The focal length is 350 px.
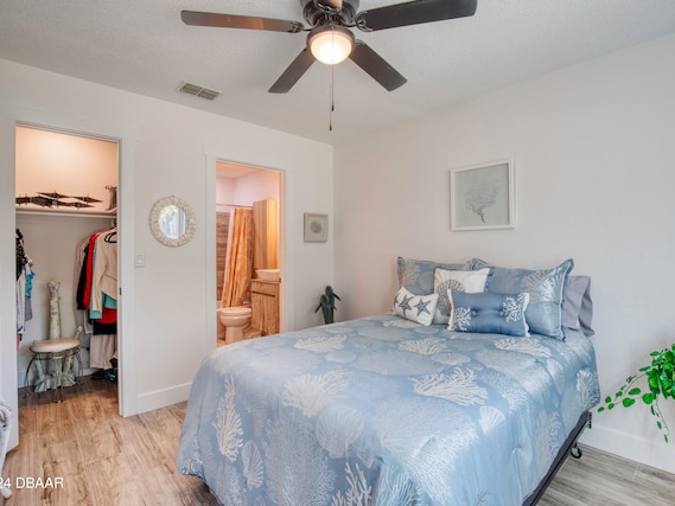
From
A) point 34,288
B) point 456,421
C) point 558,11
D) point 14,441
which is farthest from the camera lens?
point 34,288

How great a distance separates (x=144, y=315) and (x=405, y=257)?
2254 mm

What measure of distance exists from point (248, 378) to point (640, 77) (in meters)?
2.76

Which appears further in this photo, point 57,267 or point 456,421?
point 57,267

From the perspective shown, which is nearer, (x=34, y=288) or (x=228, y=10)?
(x=228, y=10)

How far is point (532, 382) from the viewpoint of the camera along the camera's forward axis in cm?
148

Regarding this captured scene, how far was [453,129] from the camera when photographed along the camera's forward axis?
294cm

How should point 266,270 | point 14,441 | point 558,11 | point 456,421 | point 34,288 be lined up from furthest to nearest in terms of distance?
point 266,270, point 34,288, point 14,441, point 558,11, point 456,421

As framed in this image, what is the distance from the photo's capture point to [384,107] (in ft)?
9.72

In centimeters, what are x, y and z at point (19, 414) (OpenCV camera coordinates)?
(-241, 122, 276)

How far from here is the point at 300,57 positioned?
1811 millimetres

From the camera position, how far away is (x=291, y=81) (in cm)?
200

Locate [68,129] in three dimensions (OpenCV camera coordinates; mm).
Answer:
(-1868, -858, 2516)

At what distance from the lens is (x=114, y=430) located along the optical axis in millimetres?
2518

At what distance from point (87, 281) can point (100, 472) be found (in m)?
1.84

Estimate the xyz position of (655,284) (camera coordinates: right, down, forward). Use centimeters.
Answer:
(185, 19, 200)

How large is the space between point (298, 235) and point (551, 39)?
264 cm

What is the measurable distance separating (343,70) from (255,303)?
337 cm

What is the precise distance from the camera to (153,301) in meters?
2.87

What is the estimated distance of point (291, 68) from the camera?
190 centimetres

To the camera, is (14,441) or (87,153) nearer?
(14,441)

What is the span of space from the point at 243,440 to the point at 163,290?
1.79 metres

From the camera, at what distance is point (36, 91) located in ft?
7.87
